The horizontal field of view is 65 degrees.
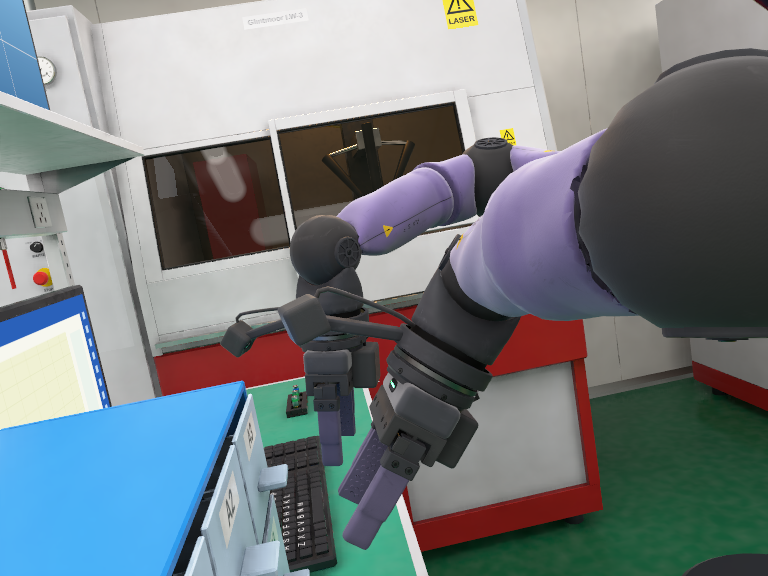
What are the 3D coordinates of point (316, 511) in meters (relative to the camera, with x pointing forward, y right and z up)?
(0.882, -0.099, -0.327)

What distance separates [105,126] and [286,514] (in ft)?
4.58

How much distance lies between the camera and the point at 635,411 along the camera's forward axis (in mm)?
3013

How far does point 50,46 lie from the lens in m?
1.70

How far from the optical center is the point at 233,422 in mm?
455

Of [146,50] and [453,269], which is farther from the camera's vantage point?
[146,50]

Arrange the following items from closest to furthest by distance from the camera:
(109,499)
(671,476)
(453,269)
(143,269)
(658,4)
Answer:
(109,499), (453,269), (143,269), (671,476), (658,4)

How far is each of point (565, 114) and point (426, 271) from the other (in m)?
1.71

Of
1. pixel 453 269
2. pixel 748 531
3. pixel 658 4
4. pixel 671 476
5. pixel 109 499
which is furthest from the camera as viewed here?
pixel 658 4

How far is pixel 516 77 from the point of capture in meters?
1.93

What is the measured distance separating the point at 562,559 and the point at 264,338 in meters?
1.20

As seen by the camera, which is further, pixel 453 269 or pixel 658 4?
pixel 658 4

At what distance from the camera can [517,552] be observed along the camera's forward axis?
204.5 cm

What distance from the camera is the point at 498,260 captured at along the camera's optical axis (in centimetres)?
23.7

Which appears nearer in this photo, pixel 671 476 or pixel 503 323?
pixel 503 323

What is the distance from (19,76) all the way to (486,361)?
1303 millimetres

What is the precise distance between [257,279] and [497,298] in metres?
1.61

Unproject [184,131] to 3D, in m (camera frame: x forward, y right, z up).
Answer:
(1.828, -0.604, 0.474)

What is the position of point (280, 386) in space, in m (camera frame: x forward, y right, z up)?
(1.658, -0.284, -0.271)

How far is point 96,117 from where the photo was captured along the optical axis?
68.75 inches

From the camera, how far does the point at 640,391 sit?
10.690 feet

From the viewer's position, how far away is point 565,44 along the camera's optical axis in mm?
3071

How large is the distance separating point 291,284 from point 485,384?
1.49m
